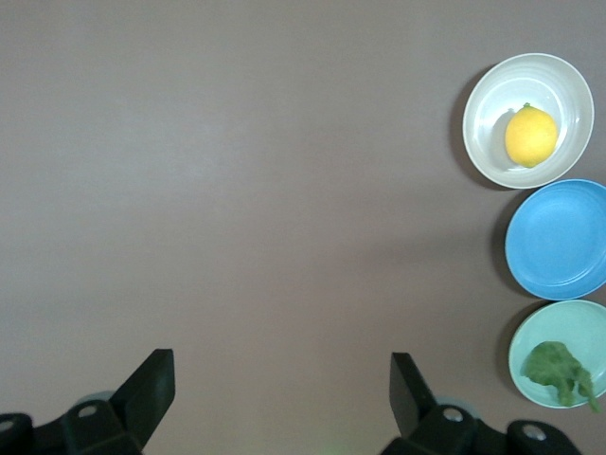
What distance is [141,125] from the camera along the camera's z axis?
1.846 feet

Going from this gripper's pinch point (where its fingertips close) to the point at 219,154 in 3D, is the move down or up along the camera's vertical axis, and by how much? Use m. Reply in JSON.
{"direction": "up", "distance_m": 0.183}

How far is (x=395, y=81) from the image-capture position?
55.6 cm

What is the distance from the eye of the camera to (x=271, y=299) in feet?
2.019

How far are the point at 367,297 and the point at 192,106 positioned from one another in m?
0.413

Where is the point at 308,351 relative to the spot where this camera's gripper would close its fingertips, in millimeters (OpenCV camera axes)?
(14, 144, 468)

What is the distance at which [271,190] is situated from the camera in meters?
0.583

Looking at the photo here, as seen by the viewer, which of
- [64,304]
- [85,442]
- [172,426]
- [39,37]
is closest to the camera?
[85,442]

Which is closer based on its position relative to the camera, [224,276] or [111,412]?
[111,412]

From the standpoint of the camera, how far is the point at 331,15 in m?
0.539

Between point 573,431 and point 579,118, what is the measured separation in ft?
1.814

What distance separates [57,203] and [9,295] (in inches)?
7.17

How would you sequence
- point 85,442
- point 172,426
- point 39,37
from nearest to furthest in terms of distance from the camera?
point 85,442 → point 39,37 → point 172,426

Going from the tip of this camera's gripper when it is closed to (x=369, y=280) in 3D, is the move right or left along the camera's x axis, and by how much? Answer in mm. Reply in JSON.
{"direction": "right", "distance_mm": 116}

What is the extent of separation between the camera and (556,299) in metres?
0.598

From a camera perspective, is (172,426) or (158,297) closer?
(158,297)

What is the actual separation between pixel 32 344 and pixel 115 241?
242 millimetres

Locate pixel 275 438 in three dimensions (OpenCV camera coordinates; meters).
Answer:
(-0.056, 0.375, 0.662)

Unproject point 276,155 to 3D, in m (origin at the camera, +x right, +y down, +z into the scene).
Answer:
(-0.047, -0.118, 0.574)

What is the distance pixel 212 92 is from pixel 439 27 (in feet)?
1.163

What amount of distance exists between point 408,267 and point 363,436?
1.064 ft

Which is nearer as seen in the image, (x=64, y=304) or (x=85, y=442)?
(x=85, y=442)

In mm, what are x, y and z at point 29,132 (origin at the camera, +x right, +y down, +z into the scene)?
(-427, -153, 562)

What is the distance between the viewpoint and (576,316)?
618mm

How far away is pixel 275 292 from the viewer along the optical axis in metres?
0.613

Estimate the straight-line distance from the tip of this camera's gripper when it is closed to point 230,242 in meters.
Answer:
0.449

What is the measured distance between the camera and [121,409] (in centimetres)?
11.2
